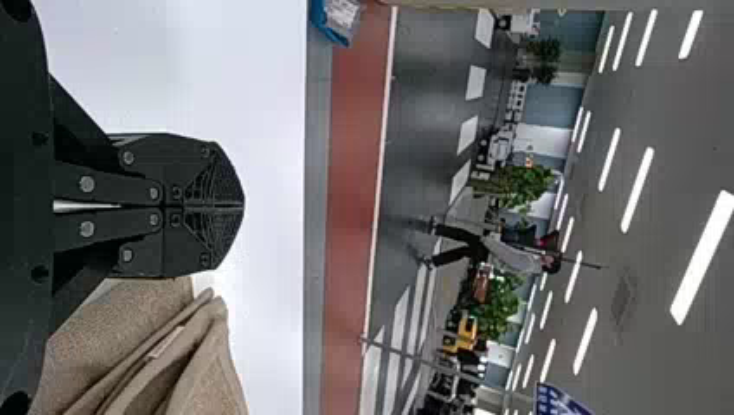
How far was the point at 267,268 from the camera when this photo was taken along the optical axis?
0.44 m

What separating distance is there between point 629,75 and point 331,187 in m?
7.60

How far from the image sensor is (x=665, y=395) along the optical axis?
3.42 meters

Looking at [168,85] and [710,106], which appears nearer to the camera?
[168,85]

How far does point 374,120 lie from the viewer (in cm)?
285.1

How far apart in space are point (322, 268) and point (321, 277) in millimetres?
65

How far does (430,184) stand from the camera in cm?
498.8

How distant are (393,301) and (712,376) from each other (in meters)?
2.85

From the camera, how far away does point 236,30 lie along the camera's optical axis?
1.026 feet

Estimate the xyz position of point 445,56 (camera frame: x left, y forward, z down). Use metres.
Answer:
(-0.926, 4.401, -1.766)

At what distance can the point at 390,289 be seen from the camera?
13.883 ft

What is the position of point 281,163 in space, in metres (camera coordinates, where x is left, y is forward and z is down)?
(0.095, 0.414, -0.047)

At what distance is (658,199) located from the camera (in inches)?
180.37

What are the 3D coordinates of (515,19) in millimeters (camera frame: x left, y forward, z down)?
(-3124, 7863, -3939)

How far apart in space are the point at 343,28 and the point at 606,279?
19.543 feet

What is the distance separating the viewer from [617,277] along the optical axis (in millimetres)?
5434

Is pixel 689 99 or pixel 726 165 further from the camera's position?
pixel 689 99

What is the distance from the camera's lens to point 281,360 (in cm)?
51.0

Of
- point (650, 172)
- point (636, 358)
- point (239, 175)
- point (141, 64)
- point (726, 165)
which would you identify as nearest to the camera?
point (141, 64)

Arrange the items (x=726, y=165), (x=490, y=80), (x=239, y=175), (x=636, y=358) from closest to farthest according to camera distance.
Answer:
(x=239, y=175) → (x=726, y=165) → (x=636, y=358) → (x=490, y=80)

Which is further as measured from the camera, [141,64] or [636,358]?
[636,358]

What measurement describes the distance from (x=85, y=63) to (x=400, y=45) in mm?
3087

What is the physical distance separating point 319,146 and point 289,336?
5.793 feet
